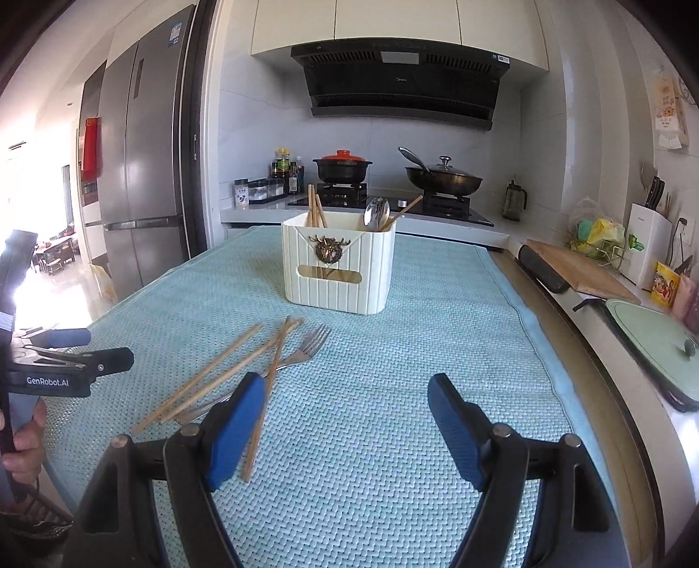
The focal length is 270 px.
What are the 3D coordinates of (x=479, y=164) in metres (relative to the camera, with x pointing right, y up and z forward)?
(0.666, 0.684, 1.084)

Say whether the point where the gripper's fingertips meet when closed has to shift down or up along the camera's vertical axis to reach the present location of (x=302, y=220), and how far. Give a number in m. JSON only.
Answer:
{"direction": "up", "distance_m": 0.176}

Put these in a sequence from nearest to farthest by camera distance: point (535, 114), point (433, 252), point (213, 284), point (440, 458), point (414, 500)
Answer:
point (414, 500)
point (440, 458)
point (213, 284)
point (433, 252)
point (535, 114)

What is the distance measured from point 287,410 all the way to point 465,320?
0.293m

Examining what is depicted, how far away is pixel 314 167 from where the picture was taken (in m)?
1.294

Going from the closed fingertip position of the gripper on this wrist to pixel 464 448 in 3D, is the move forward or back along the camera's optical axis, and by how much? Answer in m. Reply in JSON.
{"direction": "back", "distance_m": 0.056}

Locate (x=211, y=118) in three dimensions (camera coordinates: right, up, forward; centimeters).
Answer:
(-47.3, 64.9, 69.3)

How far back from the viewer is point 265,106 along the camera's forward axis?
992 millimetres

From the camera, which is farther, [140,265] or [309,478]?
[140,265]

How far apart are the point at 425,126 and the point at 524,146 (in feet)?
1.659

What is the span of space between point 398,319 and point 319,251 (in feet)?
0.490

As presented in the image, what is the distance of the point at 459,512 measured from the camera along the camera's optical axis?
14.3 centimetres

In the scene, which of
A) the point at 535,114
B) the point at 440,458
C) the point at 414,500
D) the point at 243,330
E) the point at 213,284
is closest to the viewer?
the point at 414,500

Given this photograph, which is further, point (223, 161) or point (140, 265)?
point (140, 265)

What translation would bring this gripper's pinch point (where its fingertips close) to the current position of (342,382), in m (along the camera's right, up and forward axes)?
(-0.004, -0.048, 0.148)

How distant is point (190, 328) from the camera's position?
0.348m

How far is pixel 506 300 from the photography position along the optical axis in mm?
452

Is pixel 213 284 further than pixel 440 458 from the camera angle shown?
Yes

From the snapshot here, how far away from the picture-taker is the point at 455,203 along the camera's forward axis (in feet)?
2.998

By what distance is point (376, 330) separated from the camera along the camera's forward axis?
1.192ft

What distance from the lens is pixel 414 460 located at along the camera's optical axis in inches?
7.53

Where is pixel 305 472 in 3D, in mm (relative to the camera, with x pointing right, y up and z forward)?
(-32, -135, 180)

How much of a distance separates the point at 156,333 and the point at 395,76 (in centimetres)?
125.6

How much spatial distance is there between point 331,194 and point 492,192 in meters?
0.812

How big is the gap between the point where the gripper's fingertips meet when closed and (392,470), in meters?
0.119

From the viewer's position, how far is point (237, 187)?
0.907 meters

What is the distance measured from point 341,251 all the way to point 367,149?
1100mm
